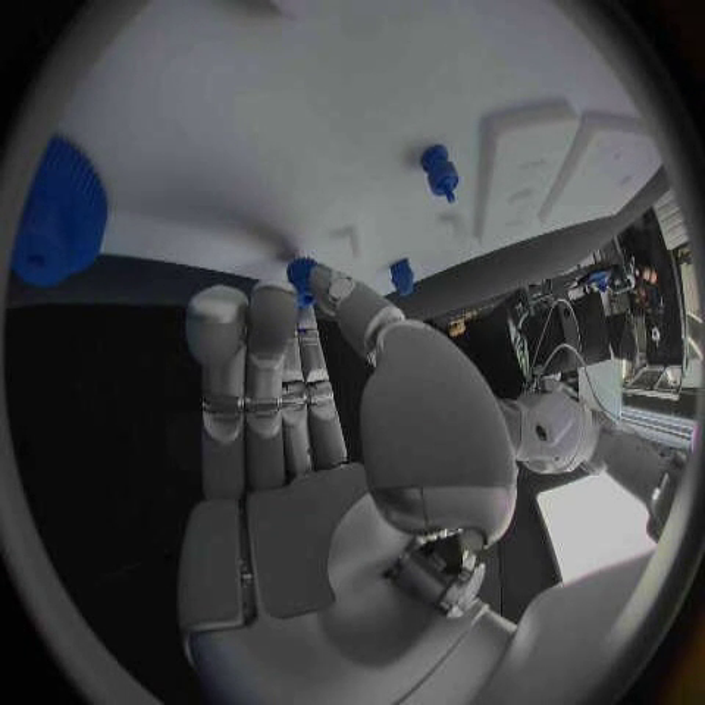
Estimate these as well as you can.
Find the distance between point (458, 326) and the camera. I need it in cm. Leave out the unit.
177.9
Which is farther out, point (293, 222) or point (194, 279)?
point (194, 279)
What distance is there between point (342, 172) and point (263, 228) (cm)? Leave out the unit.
4.9
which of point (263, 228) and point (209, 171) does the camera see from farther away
point (263, 228)
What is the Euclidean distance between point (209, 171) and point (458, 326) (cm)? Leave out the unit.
208.7
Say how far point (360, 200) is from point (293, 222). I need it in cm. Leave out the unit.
3.8
